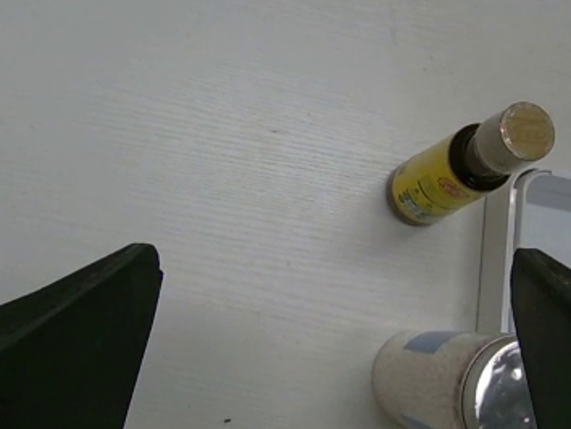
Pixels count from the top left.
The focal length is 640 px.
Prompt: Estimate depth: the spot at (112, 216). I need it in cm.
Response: 38.9 cm

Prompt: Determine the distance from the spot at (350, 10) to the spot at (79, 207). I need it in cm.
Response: 22.0 cm

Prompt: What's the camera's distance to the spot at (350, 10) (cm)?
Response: 43.2 cm

